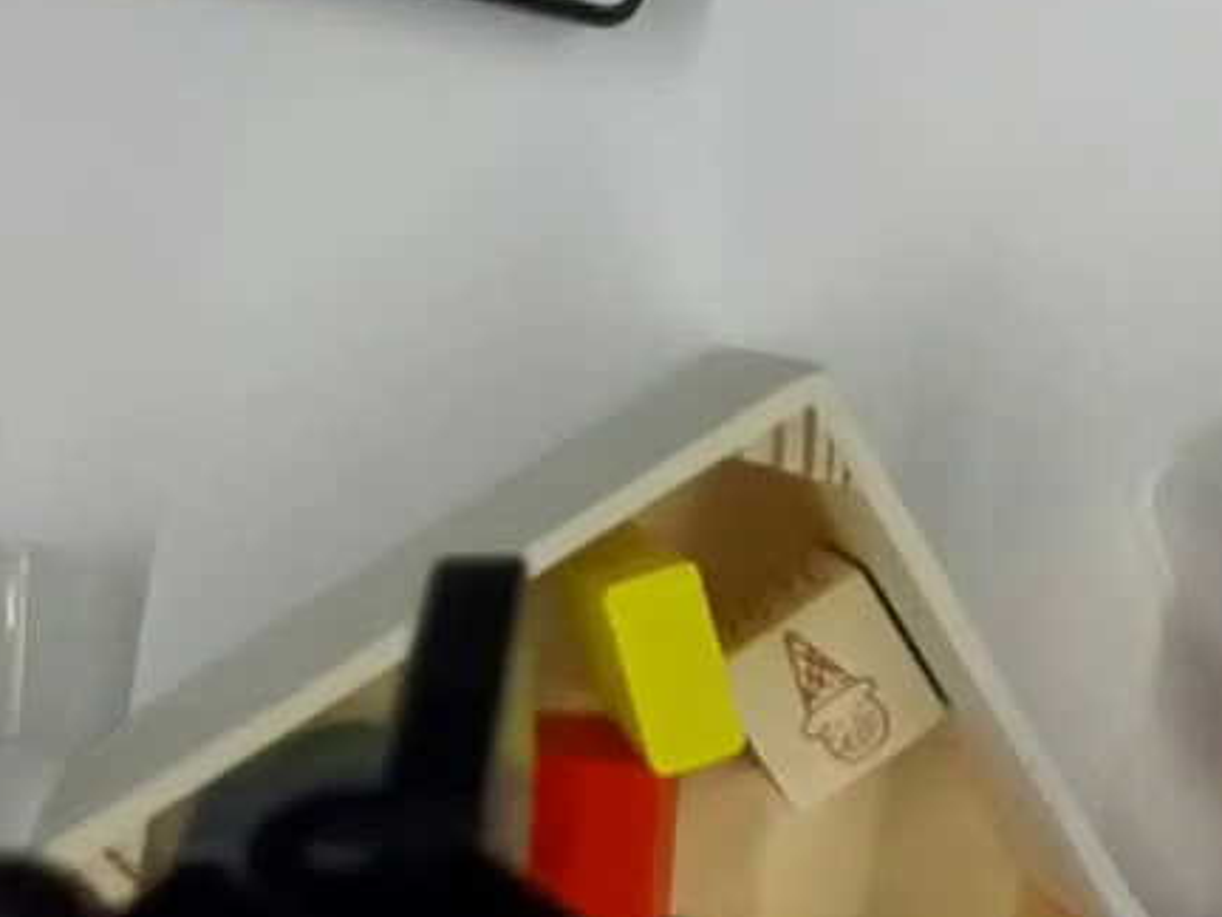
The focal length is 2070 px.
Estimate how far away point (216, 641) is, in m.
0.353
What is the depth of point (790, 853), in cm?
37.2
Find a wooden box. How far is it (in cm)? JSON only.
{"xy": [688, 417], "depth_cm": 33.6}
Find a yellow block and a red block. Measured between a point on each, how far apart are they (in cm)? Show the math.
Yellow block: at (668, 660), depth ≈ 30.8 cm
Red block: at (598, 822), depth ≈ 32.9 cm
Difference across the image ≈ 3.1 cm
Depth difference = 32.9 - 30.8 = 2.1 cm
Total distance = sqrt(difference across the image^2 + depth difference^2) = sqrt(3.1^2 + 2.1^2) = 3.7 cm
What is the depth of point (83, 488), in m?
0.348
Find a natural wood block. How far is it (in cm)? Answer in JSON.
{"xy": [835, 683], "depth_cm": 34.2}
